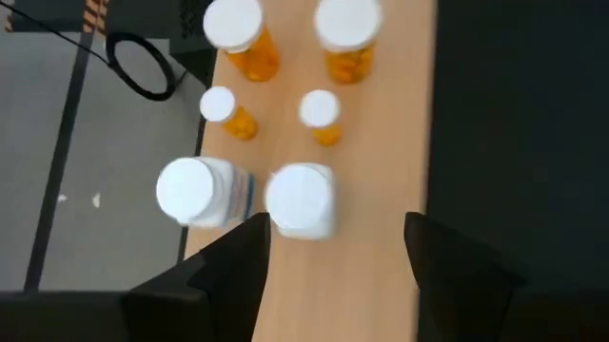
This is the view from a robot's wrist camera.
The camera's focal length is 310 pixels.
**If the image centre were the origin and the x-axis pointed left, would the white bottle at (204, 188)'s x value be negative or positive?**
positive

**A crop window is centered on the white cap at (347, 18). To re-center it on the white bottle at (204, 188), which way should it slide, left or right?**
left

